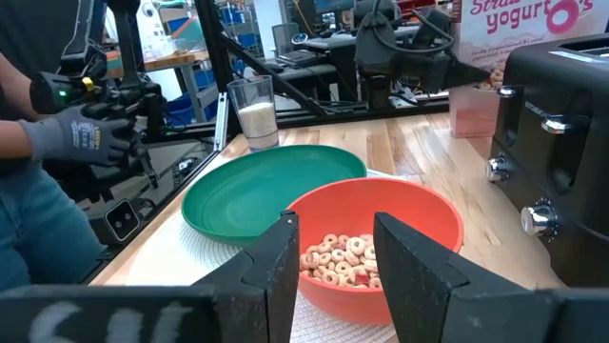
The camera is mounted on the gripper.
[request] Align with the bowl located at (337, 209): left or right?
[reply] Right
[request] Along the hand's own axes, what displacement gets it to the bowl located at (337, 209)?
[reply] 22 millimeters right, 91 millimeters down, 191 millimeters forward
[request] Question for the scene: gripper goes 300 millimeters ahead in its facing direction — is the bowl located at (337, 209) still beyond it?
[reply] No
